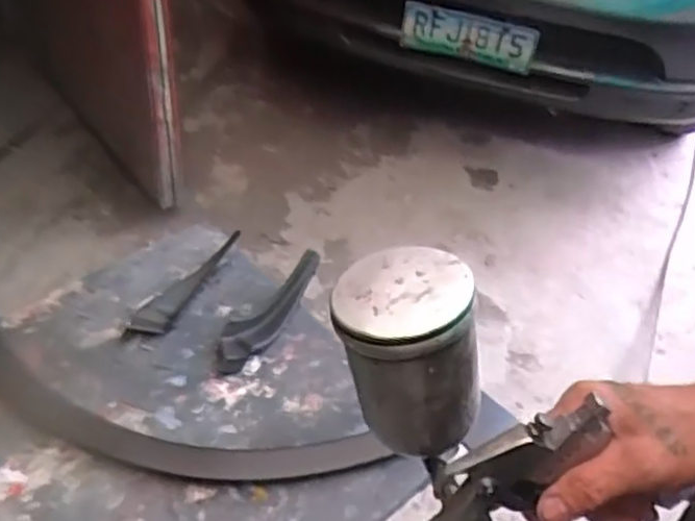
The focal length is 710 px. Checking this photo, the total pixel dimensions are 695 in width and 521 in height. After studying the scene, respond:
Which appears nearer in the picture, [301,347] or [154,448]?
[154,448]

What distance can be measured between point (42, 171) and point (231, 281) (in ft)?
3.740

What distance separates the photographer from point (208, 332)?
952mm

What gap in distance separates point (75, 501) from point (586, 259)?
1.581 metres

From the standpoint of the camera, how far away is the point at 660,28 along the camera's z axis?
6.019 ft

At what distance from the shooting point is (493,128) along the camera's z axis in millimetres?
2401

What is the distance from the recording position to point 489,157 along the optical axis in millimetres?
2370

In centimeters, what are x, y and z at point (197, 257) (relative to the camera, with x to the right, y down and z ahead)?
(-22.0, -0.4, 105.0)

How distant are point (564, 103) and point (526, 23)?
279 mm

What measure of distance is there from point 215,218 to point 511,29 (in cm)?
95.3

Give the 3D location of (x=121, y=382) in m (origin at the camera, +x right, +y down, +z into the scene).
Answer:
(-0.280, 0.151, 0.886)

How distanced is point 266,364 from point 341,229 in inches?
45.38

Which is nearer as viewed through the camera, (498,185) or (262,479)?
(262,479)

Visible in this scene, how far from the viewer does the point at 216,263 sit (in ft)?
3.417

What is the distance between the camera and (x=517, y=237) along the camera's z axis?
204.0cm

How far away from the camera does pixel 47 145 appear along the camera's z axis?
2.039 meters

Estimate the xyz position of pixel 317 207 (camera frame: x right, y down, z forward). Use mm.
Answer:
(-87, -151, 2050)

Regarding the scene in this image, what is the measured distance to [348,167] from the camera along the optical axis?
2227 millimetres

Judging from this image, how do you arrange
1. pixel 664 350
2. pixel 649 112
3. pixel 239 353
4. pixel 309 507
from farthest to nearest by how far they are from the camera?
pixel 649 112 → pixel 664 350 → pixel 239 353 → pixel 309 507

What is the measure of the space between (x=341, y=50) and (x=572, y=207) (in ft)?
2.763

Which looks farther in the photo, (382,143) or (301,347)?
(382,143)

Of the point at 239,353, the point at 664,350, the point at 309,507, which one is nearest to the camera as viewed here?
the point at 309,507

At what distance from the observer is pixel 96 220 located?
190.3 centimetres
